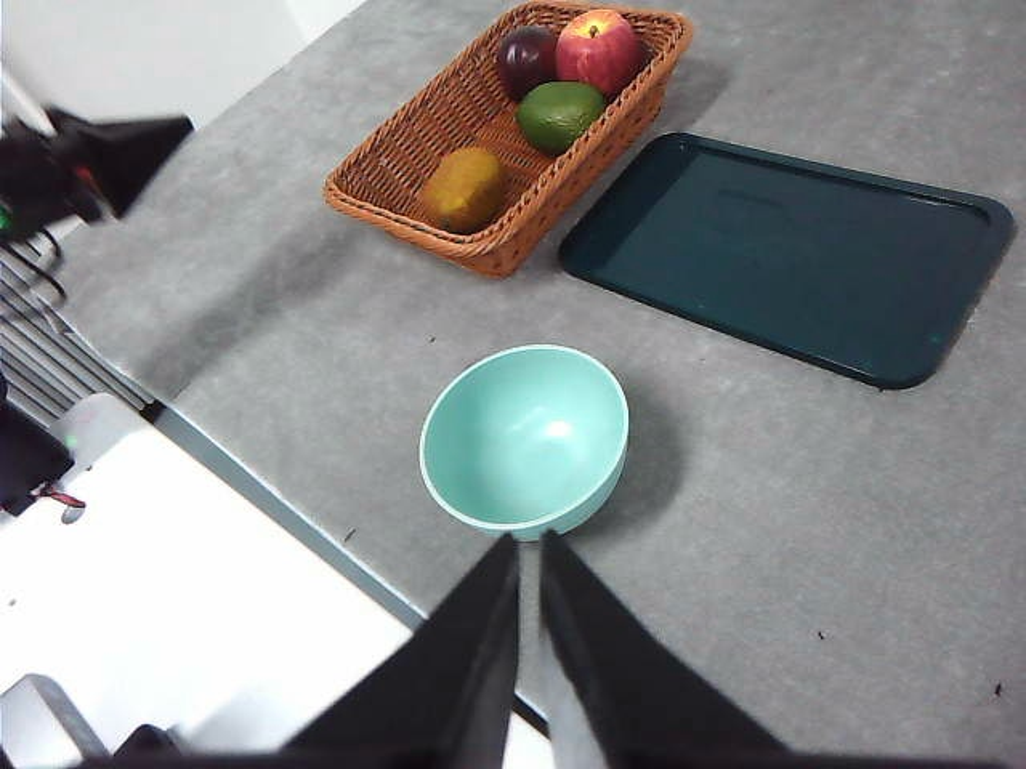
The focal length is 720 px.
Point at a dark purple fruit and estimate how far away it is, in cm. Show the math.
Pixel: (525, 63)
Opposite edges: (497, 63), (555, 63)
Size in the image = 555 − 497 = 58 px
Actual size ≈ 5.2 cm
Distance = focal length × actual size / size in the image = 720 × 5.2 / 58 = 64.6 cm
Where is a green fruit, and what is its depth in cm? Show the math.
Pixel: (557, 112)
Opposite edges: (527, 141), (585, 83)
Size in the image = √((585 − 527)² + (141 − 83)²) = 82 px
Actual size ≈ 6.2 cm
Distance = focal length × actual size / size in the image = 720 × 6.2 / 82 = 54.4 cm
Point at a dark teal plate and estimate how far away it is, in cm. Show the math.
Pixel: (845, 271)
Opposite edges: (615, 182), (973, 306)
Size in the image = √((973 − 615)² + (306 − 182)²) = 379 px
Actual size ≈ 26.7 cm
Distance = focal length × actual size / size in the image = 720 × 26.7 / 379 = 50.7 cm
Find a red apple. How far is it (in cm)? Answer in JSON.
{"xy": [600, 55], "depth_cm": 57.1}
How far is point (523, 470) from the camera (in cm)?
43.8
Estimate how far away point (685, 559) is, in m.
0.39
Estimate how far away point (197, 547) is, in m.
0.47
